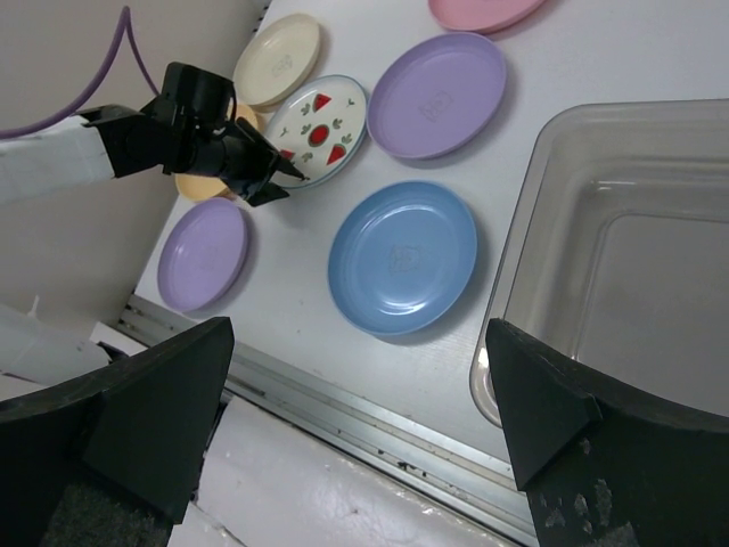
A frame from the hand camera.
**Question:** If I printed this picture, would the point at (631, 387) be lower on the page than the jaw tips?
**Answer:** Yes

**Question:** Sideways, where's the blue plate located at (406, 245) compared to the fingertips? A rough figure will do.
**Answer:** Right by 0.04 m

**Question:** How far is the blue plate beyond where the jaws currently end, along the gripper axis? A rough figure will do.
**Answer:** Roughly 0.30 m

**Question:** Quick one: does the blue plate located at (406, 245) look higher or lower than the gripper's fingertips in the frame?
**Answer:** Higher

